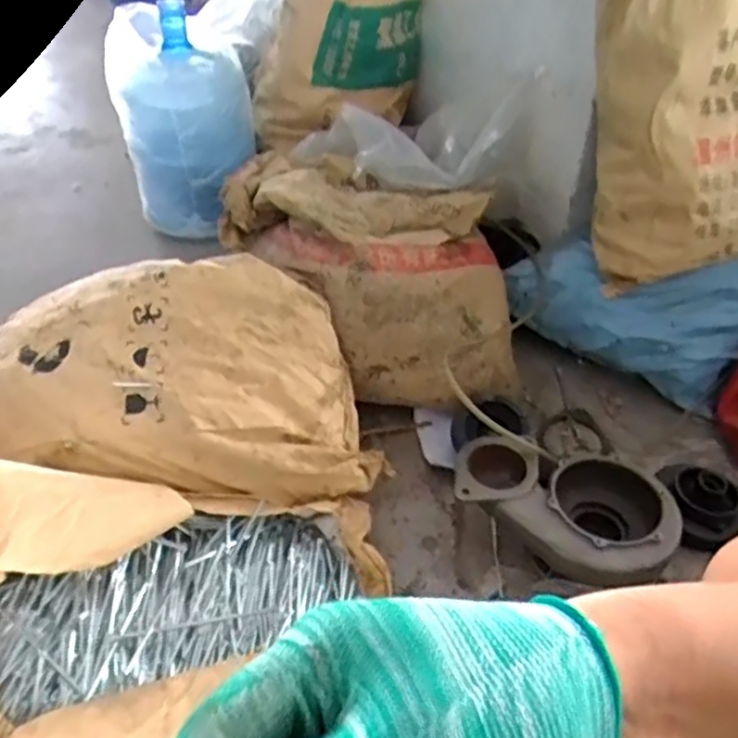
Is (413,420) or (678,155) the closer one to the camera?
(678,155)

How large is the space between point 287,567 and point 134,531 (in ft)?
0.636

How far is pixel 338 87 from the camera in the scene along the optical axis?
1.432 metres

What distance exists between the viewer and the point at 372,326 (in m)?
1.018

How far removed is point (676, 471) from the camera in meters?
0.987

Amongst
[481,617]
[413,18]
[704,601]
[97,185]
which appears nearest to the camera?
[481,617]

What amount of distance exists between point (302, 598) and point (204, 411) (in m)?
0.263

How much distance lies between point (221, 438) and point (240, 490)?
3.21 inches

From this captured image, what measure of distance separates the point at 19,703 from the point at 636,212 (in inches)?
41.02

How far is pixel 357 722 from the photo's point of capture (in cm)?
19.0

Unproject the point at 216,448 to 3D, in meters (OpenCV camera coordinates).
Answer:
(-0.195, 0.101, 0.869)

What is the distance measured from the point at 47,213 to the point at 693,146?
1.364 m

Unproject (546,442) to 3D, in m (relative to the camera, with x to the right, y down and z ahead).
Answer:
(0.290, 0.120, 1.113)

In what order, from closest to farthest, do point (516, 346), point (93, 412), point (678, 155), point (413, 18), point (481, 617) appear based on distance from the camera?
point (481, 617) → point (93, 412) → point (678, 155) → point (516, 346) → point (413, 18)

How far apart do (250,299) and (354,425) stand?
0.766 ft

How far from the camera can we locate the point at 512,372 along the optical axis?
1.132 metres

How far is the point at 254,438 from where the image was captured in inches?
34.34

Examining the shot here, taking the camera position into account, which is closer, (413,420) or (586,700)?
(586,700)

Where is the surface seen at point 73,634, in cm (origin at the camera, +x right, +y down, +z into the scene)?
(-33.6, 30.2, 77.8)

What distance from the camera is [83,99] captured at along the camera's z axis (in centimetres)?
215.9

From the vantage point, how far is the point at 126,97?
4.446ft

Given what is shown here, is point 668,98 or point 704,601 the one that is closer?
point 704,601

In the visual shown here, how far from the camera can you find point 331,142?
123.3 cm
